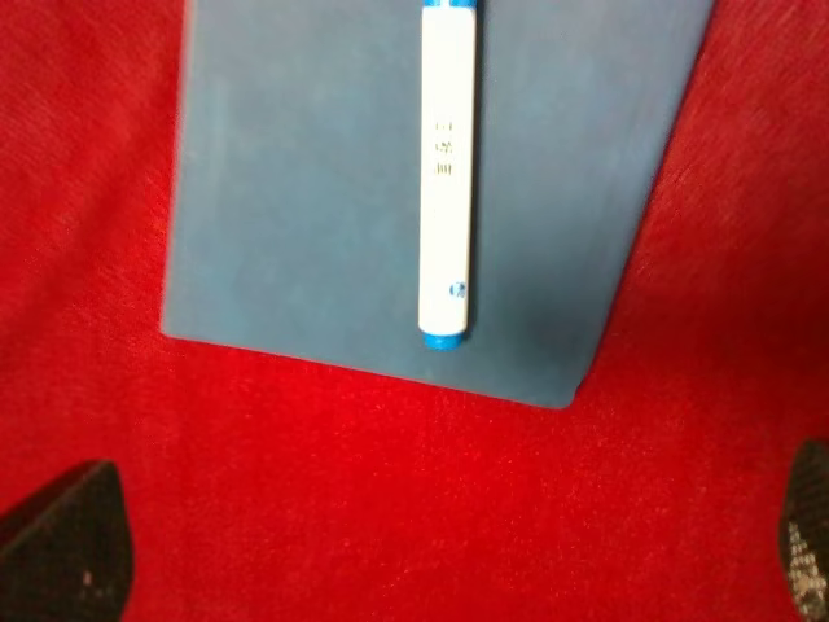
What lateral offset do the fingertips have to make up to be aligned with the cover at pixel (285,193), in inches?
1.9 inches left.
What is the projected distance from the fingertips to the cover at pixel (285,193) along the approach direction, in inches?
6.0 inches.
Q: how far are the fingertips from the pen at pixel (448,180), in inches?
5.6 inches.
